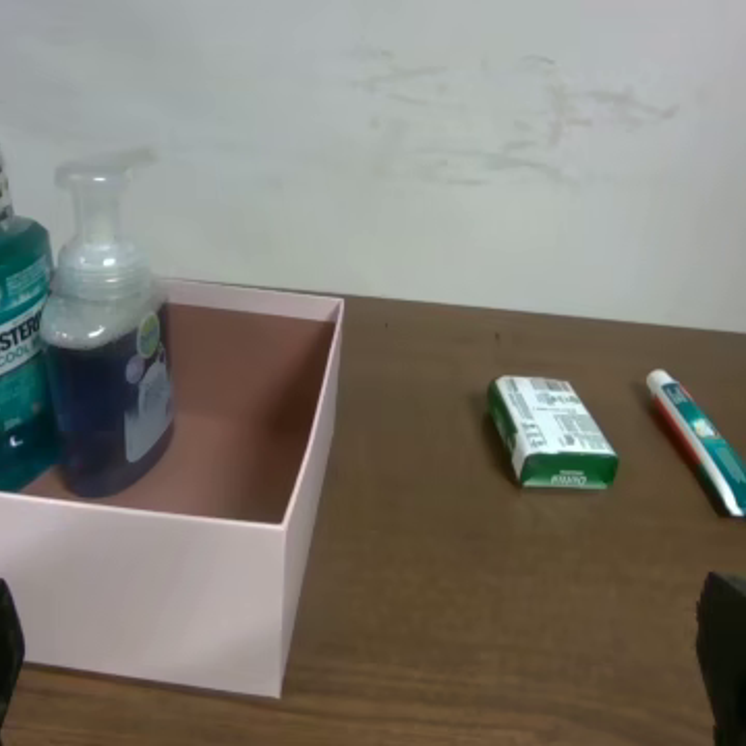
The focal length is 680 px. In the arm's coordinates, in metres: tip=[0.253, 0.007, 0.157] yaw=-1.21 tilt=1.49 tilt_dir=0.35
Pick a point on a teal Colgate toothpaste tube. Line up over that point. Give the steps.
Teal Colgate toothpaste tube: pixel (732, 483)
Spot straight below the gripper: below the image
Gap right in the image ≈ 0.243 m
Gap up in the image ≈ 0.248 m
Image right, in the arm's axes = (cos(yaw), sin(yaw)) = (cos(-1.21), sin(-1.21)) = (0.353, -0.936)
Image up, in the arm's axes = (-sin(yaw), cos(yaw)) = (0.936, 0.353)
Move = gap right × image right + gap up × image up = 0.243 × (0.353, -0.936) + 0.248 × (0.936, 0.353) = (0.318, -0.140) m
Goal = tip + move = (0.253, 0.007) + (0.318, -0.140) = (0.571, -0.133) m
Distance to move = √(0.318² + (-0.140)²) = 0.347 m
Lined up before the move (within 0.02 m)? 0.347 ≥ 0.02, so no
